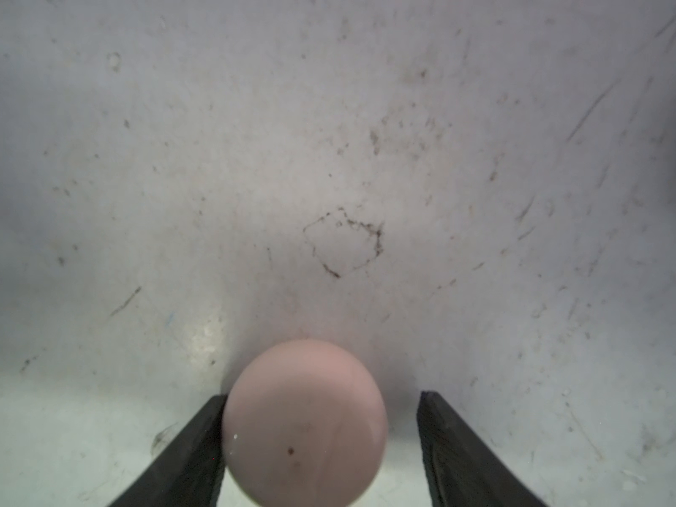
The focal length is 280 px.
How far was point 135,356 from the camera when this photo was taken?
0.299 ft

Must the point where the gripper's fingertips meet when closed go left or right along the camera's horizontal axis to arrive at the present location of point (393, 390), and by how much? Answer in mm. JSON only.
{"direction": "right", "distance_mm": 24}

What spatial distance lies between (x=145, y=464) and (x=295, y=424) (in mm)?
64

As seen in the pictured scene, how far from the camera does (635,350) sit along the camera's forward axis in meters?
0.107

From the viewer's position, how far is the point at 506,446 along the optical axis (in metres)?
0.109

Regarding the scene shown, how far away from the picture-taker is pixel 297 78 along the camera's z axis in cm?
8.2

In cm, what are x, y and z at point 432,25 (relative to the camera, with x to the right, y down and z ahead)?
(2.8, -6.2, 8.4)

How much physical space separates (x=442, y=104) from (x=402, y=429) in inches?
4.05

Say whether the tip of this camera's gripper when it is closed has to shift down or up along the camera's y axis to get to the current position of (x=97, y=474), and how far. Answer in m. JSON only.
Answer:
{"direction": "down", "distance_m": 0.024}

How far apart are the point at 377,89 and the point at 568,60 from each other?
0.194 ft

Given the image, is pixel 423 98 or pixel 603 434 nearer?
pixel 423 98

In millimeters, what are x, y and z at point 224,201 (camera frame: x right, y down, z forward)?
(-35, -15, 86)

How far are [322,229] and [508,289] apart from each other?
65 millimetres

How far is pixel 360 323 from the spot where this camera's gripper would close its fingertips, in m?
0.029

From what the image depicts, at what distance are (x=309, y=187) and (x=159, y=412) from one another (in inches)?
3.46

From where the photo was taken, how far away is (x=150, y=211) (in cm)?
8.4

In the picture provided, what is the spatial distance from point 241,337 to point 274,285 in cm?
2.0

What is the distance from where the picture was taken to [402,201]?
9.1cm

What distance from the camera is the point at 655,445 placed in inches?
4.50

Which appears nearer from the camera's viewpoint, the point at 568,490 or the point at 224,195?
the point at 224,195

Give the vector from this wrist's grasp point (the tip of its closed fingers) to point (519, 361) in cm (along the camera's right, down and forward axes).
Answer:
(6.8, -1.4, 0.8)

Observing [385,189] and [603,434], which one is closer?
[385,189]

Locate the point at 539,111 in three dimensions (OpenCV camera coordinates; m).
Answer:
(0.062, -0.041, 0.091)

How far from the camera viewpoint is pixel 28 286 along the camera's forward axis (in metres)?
0.084

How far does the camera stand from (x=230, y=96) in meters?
0.081
